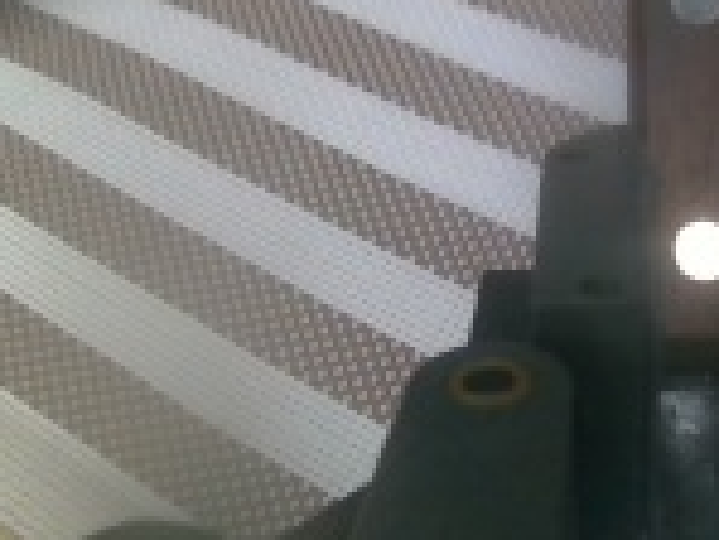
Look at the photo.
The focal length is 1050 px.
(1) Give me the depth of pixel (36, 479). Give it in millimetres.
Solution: Approximately 166 millimeters
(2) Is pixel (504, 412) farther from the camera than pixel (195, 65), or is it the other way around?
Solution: Pixel (195, 65)
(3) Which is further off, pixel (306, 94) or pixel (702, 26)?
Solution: Pixel (306, 94)
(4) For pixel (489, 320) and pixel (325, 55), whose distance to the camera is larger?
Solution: Pixel (325, 55)
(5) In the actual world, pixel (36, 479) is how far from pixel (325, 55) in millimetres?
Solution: Approximately 78 millimeters
